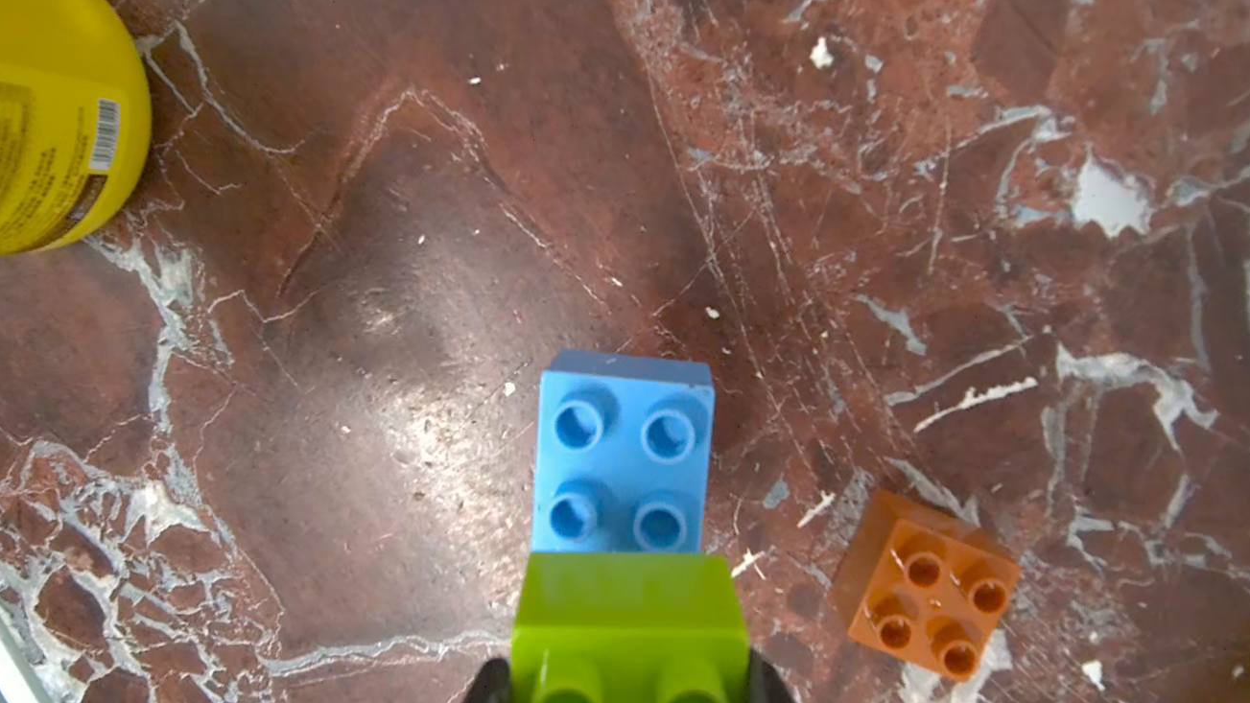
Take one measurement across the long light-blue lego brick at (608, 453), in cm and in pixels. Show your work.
Actual size ≈ 3.1 cm
Edges: (538, 449), (709, 461)
Size in the image = √((709 - 538)² + (461 - 449)²) = 171 px
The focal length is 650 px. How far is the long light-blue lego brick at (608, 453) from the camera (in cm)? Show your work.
Depth = focal length × actual size / size in the image = 650 × 3.1 / 171 = 11.8 cm
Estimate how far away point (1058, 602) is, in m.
0.17
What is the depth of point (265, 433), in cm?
18.6
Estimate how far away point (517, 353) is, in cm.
17.7
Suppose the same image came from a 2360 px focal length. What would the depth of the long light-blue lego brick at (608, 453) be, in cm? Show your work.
Depth = focal length × actual size / size in the image = 2360 × 3.1 / 171 = 42.8 cm
